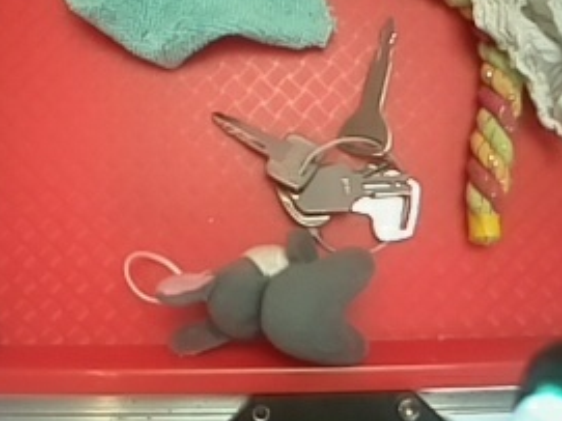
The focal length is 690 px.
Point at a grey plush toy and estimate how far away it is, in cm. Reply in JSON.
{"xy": [293, 295], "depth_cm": 25.1}
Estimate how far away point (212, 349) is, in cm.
27.6
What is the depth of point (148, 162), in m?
0.288
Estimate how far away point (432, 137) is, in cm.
29.1
